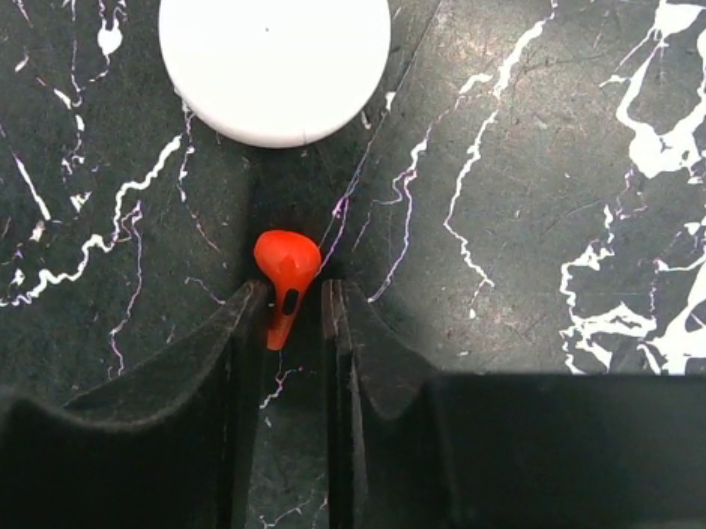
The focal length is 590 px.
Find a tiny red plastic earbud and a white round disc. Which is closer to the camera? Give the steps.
Tiny red plastic earbud: at (289, 257), depth ≈ 14.4 cm
White round disc: at (275, 23), depth ≈ 12.3 cm
Comparison: 12.3 < 14.4
Closer: white round disc
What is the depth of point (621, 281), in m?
0.149
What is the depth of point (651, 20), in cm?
13.3
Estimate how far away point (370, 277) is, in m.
0.153
